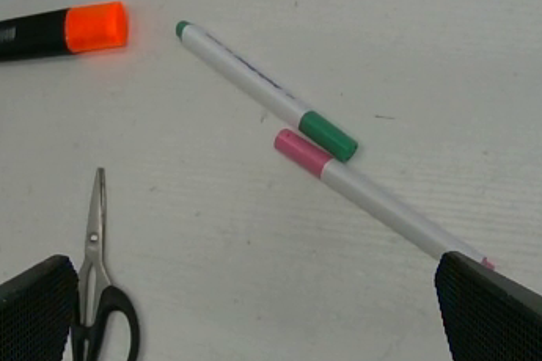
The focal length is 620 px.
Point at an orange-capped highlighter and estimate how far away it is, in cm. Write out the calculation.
Position in the image: (96, 25)
Opposite edges: (42, 12), (48, 56)
Size in pixels = sqrt((48 - 42)**2 + (56 - 12)**2) = 44 px
Actual size ~ 2.6 cm
Depth = focal length * actual size / size in pixels = 620 * 2.6 / 44 = 36.6 cm
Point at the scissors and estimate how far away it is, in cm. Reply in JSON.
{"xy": [110, 299], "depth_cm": 32.6}
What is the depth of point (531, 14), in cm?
30.7
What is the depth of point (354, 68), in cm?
32.3
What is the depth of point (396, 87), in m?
0.316
